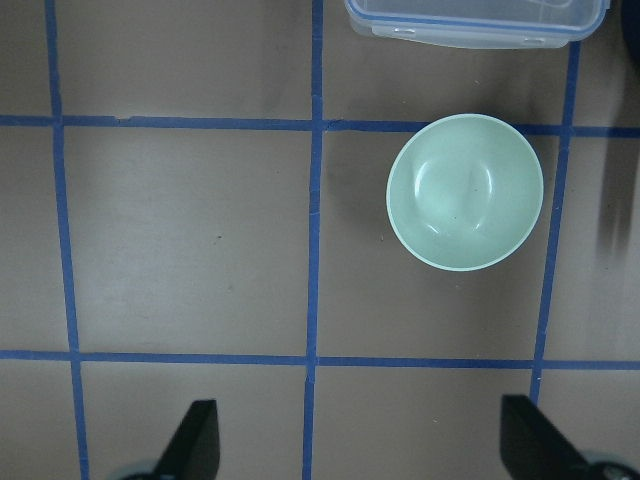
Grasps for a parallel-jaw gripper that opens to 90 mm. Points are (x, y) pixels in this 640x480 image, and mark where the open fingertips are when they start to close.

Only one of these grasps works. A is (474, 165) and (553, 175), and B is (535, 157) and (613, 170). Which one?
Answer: A

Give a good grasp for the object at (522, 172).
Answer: [[458, 182], [484, 107]]

